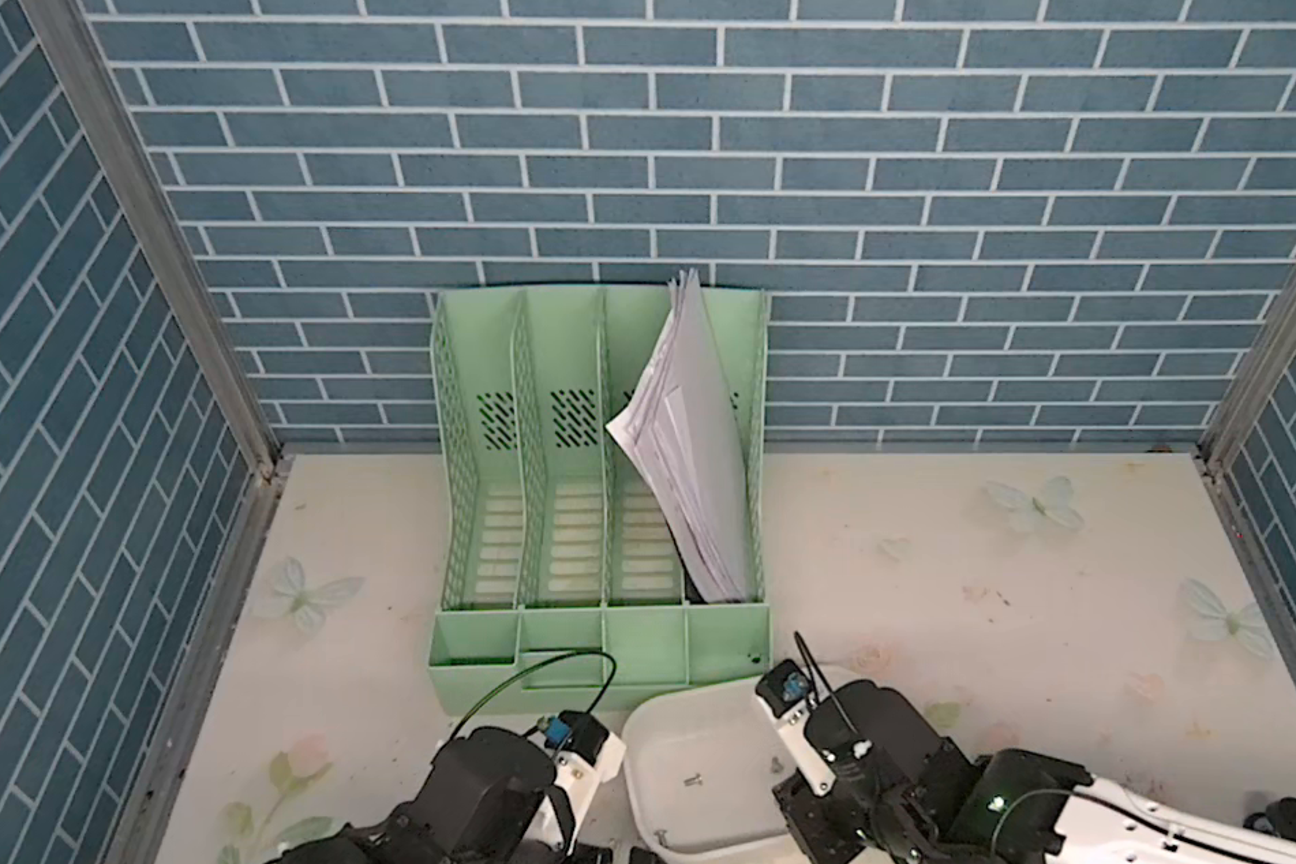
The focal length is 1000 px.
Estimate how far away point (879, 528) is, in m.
1.162
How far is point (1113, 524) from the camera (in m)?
1.172
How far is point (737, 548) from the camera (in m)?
1.093
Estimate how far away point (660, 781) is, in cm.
95.2
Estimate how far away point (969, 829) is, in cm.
58.4
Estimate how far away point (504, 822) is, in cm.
57.1
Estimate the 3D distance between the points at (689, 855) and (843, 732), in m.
0.286
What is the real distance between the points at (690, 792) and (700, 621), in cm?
16.4
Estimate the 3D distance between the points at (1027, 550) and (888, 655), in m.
0.229
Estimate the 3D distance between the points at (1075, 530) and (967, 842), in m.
0.680
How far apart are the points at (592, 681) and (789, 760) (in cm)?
20.6
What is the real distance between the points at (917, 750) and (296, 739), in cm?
65.0
